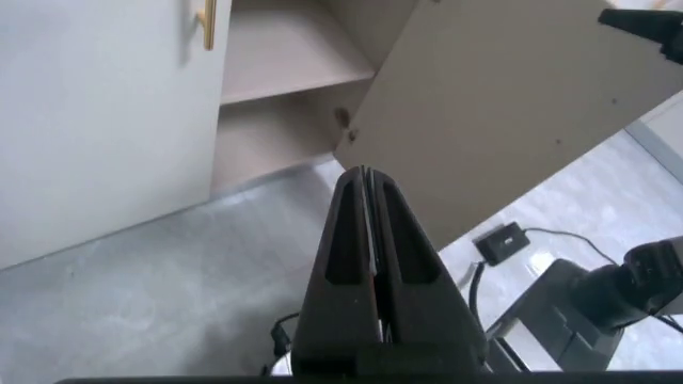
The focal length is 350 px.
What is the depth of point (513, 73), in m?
0.573
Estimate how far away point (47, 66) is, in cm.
34.1
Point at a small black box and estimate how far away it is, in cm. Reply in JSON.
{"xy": [502, 240], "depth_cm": 122.1}
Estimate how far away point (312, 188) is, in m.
1.035
